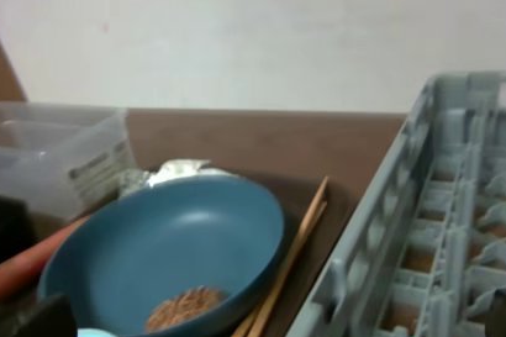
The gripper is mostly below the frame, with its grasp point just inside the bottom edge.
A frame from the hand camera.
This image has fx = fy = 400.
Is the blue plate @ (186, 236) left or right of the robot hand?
Left.
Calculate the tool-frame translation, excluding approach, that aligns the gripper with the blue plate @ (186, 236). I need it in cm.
Go 10.1 centimeters left and 15.1 centimeters down.
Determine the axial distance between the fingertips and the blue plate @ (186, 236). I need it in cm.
That'd be 27.5 centimeters.
